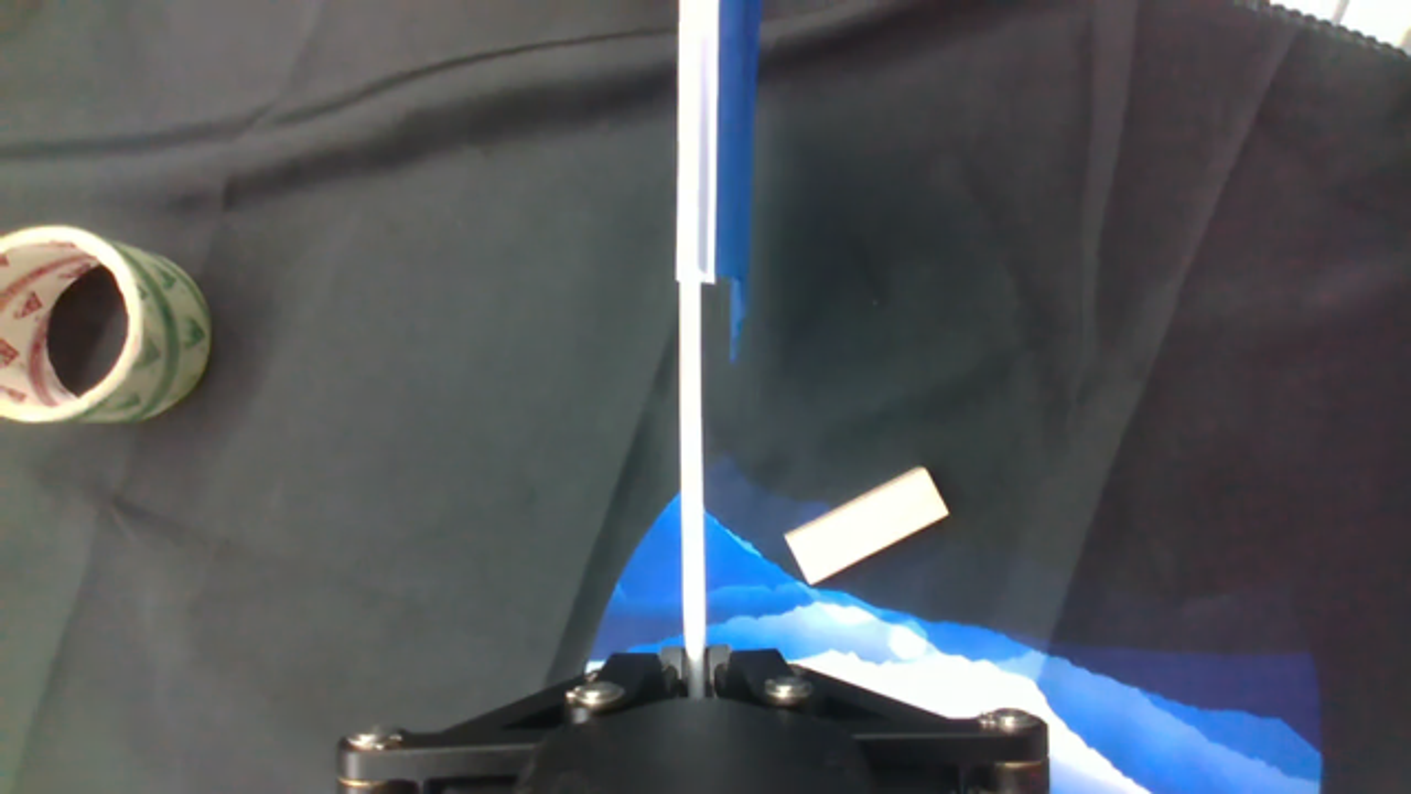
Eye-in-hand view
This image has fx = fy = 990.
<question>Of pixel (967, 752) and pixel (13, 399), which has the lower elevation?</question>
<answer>Pixel (13, 399) is lower.</answer>
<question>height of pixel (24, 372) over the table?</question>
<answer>It's 24 mm up.</answer>
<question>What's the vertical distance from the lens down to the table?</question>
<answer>The camera is at 482 mm.</answer>
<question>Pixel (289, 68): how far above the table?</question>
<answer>It's 0 mm up.</answer>
